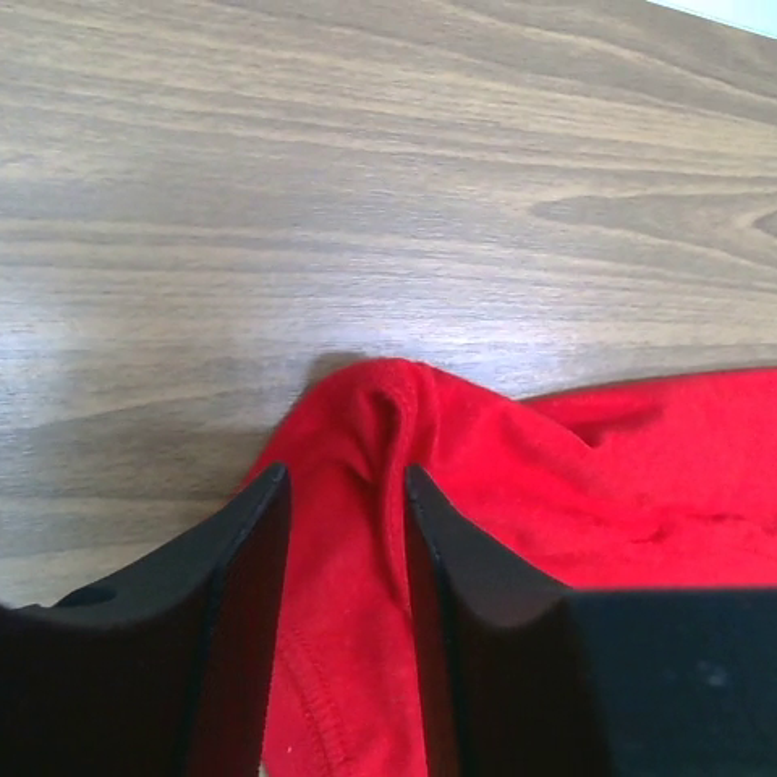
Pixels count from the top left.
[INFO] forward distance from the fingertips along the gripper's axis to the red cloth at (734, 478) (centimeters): 4.5
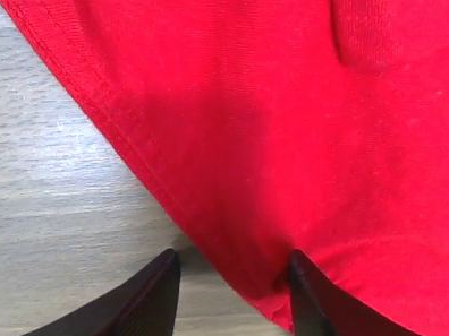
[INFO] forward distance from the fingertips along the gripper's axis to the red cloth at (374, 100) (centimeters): 2.3
